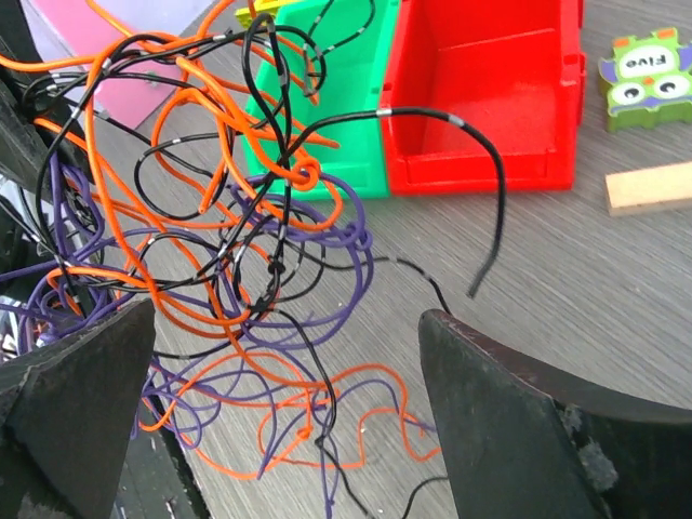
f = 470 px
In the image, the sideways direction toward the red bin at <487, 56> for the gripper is right.
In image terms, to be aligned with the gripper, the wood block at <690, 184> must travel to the left.
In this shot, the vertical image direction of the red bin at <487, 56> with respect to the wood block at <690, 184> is up.
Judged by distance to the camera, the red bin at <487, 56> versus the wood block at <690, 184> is farther.
